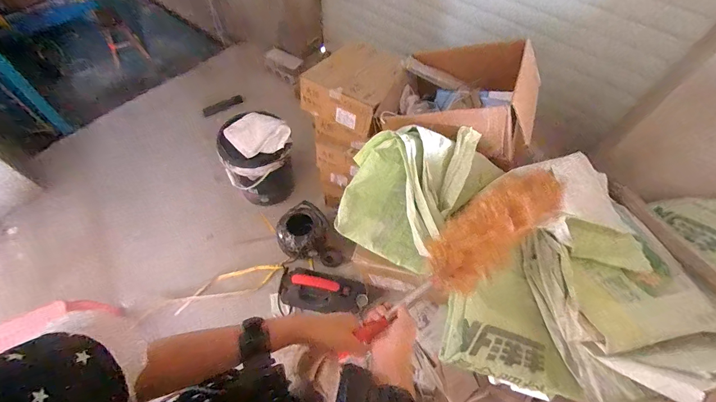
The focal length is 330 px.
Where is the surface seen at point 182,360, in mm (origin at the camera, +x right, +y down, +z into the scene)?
(-204, 185, 382)

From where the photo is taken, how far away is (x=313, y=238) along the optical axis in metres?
1.414

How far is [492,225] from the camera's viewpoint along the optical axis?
2.131 feet

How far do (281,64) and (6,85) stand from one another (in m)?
1.299

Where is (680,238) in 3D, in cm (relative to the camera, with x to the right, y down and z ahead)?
(99.2, 11.5, 101.1)

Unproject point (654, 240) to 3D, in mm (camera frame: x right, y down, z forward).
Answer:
(932, 125, 1035)

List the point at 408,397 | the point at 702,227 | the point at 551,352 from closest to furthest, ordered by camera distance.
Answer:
the point at 408,397 < the point at 551,352 < the point at 702,227

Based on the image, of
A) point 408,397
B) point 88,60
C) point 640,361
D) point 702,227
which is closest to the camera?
point 408,397

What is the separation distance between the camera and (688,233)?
1.097 m

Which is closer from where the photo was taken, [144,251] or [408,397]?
[408,397]

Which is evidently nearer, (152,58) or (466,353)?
(466,353)

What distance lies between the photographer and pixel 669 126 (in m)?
1.118

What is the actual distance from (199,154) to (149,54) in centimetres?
86.1

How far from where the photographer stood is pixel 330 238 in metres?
1.419

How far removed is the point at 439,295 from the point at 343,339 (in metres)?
0.812

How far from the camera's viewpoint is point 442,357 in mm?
832

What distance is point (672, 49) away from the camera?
1351mm

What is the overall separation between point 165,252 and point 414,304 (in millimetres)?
1253

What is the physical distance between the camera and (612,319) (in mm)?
777

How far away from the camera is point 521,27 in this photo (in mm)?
1706

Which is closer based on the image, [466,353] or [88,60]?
[466,353]

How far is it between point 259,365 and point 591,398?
2.703ft

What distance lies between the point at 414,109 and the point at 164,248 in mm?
1386
